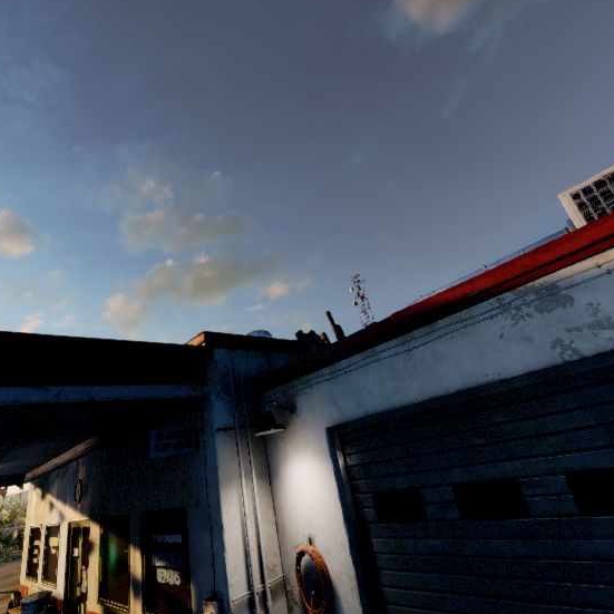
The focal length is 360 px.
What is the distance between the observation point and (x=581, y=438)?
3.14 m

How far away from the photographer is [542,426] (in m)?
3.36

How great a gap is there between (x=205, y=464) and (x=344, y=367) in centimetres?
258

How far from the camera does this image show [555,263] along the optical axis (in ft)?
10.7

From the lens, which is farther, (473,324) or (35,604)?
(35,604)

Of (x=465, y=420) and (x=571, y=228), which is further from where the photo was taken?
(x=571, y=228)

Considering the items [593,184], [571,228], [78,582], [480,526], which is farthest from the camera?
[78,582]

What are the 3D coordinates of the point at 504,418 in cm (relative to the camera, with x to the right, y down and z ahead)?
(198, 113, 359)

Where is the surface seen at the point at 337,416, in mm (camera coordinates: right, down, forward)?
(409, 1500, 4859)

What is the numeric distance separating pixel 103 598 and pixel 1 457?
3.62 meters

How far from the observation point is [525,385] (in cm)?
345

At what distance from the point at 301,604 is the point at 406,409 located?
312cm

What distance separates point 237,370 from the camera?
605 cm

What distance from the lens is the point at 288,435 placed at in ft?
18.0

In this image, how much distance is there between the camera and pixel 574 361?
3.20m

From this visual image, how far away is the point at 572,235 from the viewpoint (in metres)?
3.19

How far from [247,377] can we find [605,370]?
15.2ft

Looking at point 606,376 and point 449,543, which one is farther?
point 449,543

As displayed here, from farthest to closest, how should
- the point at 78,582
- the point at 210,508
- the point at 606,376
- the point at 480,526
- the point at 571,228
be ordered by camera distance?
the point at 78,582, the point at 210,508, the point at 571,228, the point at 480,526, the point at 606,376

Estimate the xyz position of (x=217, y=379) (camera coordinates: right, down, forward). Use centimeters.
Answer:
(-143, 118, 571)

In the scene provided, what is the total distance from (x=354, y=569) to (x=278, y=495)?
5.05 ft

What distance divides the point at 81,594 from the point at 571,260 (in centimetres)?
1178

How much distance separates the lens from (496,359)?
3.56 m
